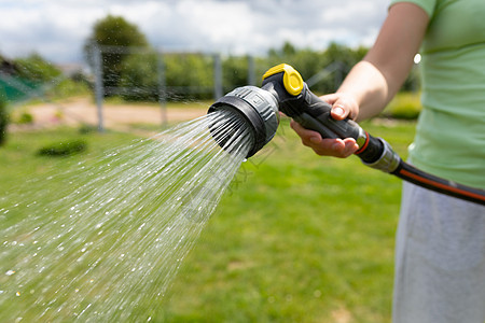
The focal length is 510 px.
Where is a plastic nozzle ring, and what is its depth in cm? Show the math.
Position in the image: (288, 78)
Opposite edges: (273, 67), (302, 88)
Apparent size = sqrt((302 - 273)**2 + (88 - 67)**2) = 36 px
Actual size ~ 4.1 cm
Depth = focal length * actual size / apparent size = 510 * 4.1 / 36 = 58.1 cm
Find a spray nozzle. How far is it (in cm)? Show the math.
Position in the image: (298, 109)
Opposite edges: (231, 92), (399, 158)
Apparent size = sqrt((399 - 231)**2 + (158 - 92)**2) = 180 px
Actual size ~ 20.3 cm
Depth = focal length * actual size / apparent size = 510 * 20.3 / 180 = 57.5 cm
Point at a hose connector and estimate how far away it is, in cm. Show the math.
Position in the image: (386, 158)
Opposite edges: (382, 170), (390, 146)
Apparent size = sqrt((390 - 382)**2 + (170 - 146)**2) = 25 px
Actual size ~ 3.5 cm
Depth = focal length * actual size / apparent size = 510 * 3.5 / 25 = 71.4 cm
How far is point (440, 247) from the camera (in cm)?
78.0
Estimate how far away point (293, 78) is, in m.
0.574
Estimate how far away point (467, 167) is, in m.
0.734
